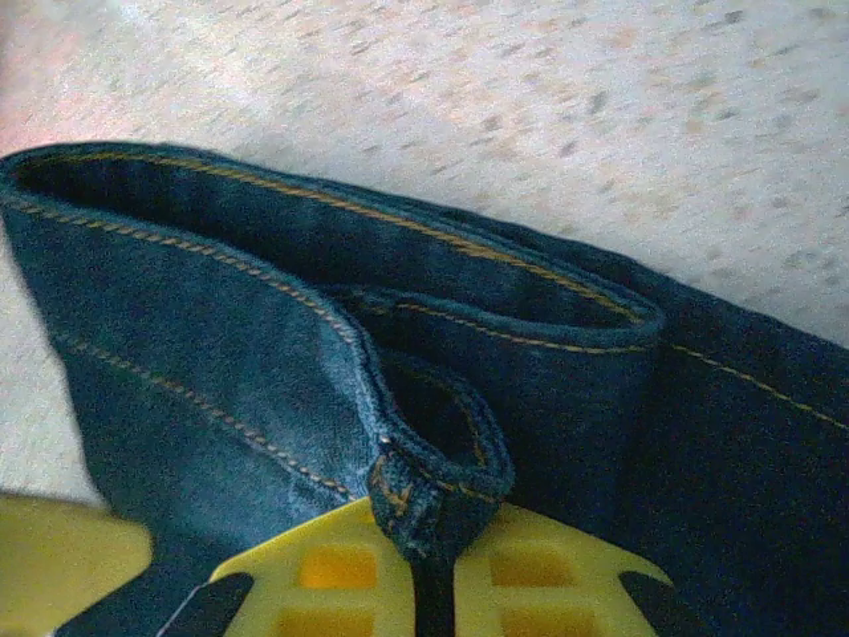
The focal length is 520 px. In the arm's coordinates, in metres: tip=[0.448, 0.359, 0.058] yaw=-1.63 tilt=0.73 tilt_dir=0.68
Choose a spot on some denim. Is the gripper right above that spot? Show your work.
Denim: pixel (626, 410)
Spot straight below the gripper: (522, 468)
Gap right in the picture ≈ 0.028 m
Gap up in the picture ≈ 0.017 m
Picture right, in the arm's axes = (cos(yaw), sin(yaw)) = (cos(-1.63), sin(-1.63)) = (-0.059, -0.998)
Picture up, in the arm's axes = (-sin(yaw), cos(yaw)) = (0.998, -0.059)
Move = gap right × picture right + gap up × picture up = 0.028 × (-0.059, -0.998) + 0.017 × (0.998, -0.059) = (0.015, -0.029) m
Target = tip + move = (0.448, 0.359) + (0.015, -0.029) = (0.463, 0.330) m
Distance to move = √(0.015² + (-0.029)²) = 0.033 m
Lined up (within 0.02 m)? 0.033 ≥ 0.02, so no
